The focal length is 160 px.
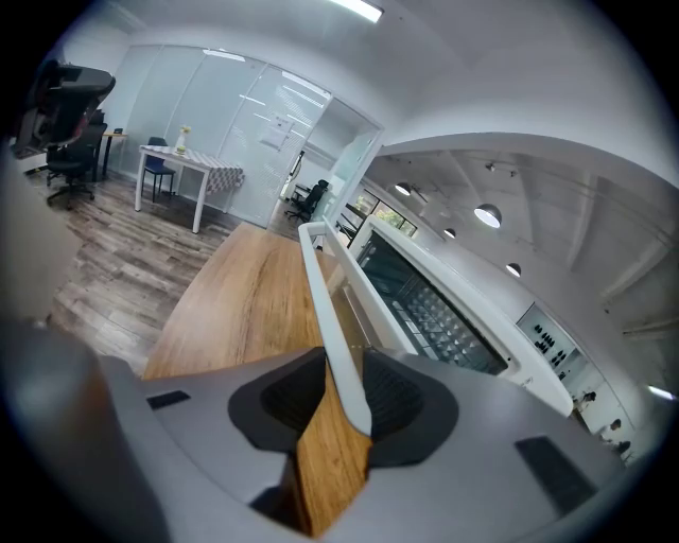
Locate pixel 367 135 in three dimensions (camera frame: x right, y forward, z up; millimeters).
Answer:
(432, 2344, 2361)

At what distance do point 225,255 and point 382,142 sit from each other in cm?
292.9

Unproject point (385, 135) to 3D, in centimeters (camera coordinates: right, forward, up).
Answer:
(70.4, 216.4, 221.3)

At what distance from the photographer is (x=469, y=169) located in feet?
10.142

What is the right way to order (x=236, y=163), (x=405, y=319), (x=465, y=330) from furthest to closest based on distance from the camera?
(x=236, y=163), (x=405, y=319), (x=465, y=330)

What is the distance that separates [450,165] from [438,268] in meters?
5.190

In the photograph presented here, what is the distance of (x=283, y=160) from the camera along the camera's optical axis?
208.6 centimetres

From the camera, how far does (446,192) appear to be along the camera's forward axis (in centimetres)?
501.5

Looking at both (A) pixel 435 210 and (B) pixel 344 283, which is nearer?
(B) pixel 344 283

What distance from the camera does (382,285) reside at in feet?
1.495

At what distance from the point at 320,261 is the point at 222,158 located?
2.660 meters

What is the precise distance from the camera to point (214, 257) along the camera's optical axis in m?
0.358

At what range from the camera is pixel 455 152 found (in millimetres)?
2893

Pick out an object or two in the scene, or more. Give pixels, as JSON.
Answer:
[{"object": "white handle", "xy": [324, 298]}]

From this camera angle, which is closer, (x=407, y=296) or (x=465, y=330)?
(x=465, y=330)

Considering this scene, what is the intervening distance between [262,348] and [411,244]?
0.308 meters

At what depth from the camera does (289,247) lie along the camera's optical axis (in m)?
0.623

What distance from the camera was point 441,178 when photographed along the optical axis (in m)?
4.400
